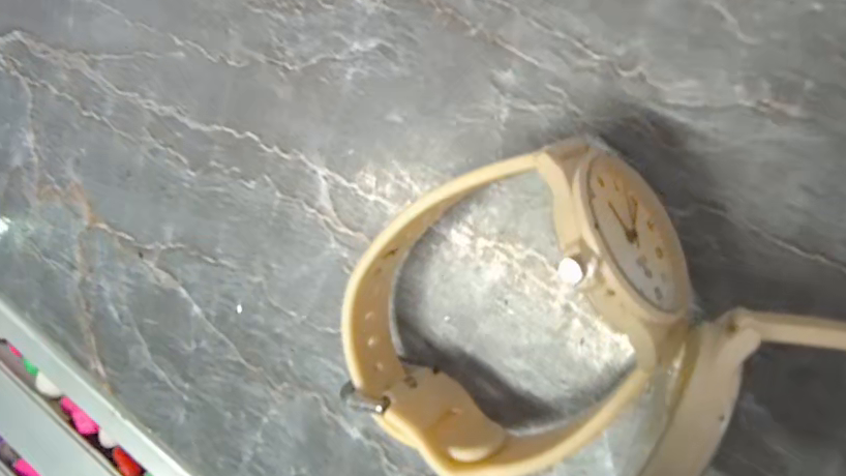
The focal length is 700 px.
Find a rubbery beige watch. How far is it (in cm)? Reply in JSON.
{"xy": [622, 262], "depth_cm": 11.4}
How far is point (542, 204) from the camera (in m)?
0.15
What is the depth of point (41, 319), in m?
0.21
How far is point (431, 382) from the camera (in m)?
0.15
